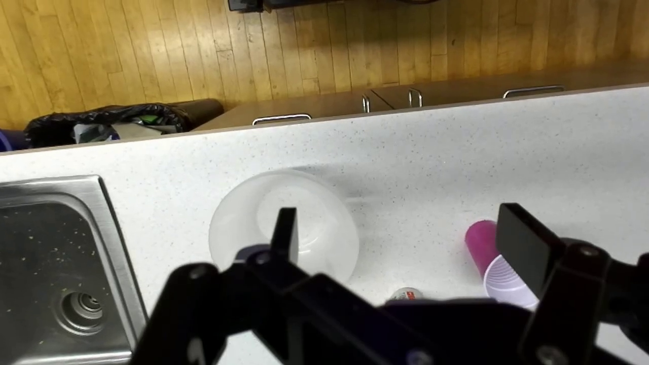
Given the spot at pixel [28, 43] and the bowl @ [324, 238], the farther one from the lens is the spot at pixel [28, 43].
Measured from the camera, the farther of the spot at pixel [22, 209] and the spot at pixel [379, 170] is the spot at pixel [22, 209].
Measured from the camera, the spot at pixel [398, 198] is 56.4 cm away.
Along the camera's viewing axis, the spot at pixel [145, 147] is 53.6 cm out.
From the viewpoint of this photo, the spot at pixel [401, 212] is 57.1 cm away.
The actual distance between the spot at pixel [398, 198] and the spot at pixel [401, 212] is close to 2.3 cm.
